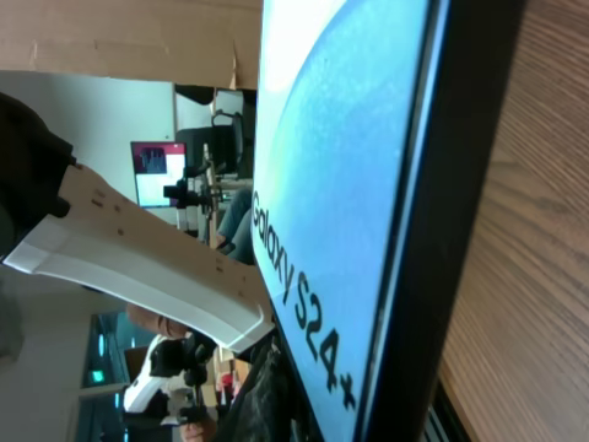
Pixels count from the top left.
Input: which of the spot at (x=541, y=167) and the spot at (x=25, y=329) does the camera see from farther away
Answer in a sentence.
Output: The spot at (x=25, y=329) is deeper.
Input: how much farther is the spot at (x=141, y=130) compared to the spot at (x=211, y=280)
(in m) A rough figure will do. Answer in a sentence.
Output: The gap is 3.6 m.
Input: From where this photo was taken, how far away is the spot at (x=93, y=341), in m? A rough figure will do. Tell me briefly.
Output: Maybe 4.5 m.
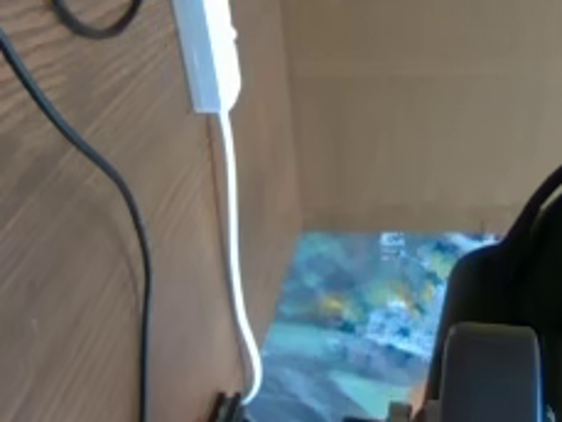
Input: which of the spot at (x=13, y=55) and the spot at (x=325, y=290) does the camera see from farther away
Answer in a sentence.
Output: The spot at (x=325, y=290) is deeper.
Input: how much farther is the spot at (x=420, y=303) compared to the spot at (x=114, y=89)
(in m) A rough figure will do. Answer in a sentence.
Output: The gap is 0.6 m.
Input: From where this photo was taken, how far away is the spot at (x=283, y=239), in m? A rough figure will do. Tell me briefly.
Output: Maybe 0.9 m.
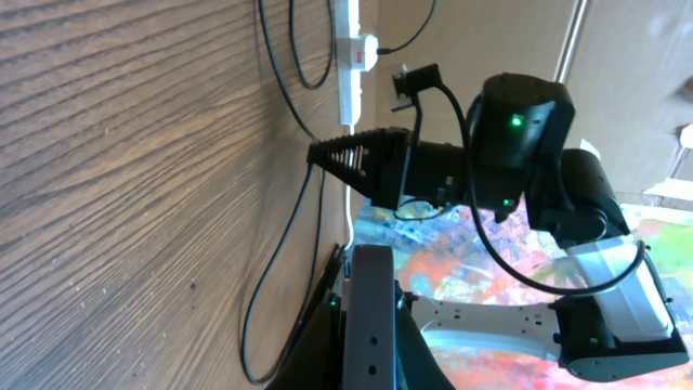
Input: which of the spot at (x=515, y=99) and the spot at (x=376, y=200) does the camera see from farther away
Answer in a sentence.
Output: The spot at (x=376, y=200) is deeper.
Input: how much farther is the spot at (x=190, y=141) compared to the spot at (x=72, y=42)
(in m) A rough figure will do. Answer in a sentence.
Output: The gap is 0.1 m.
Input: From where this photo was taken, how far away is the spot at (x=134, y=375), in m? A rough figure will do. Tell me briefly.
Output: Maybe 0.2 m.
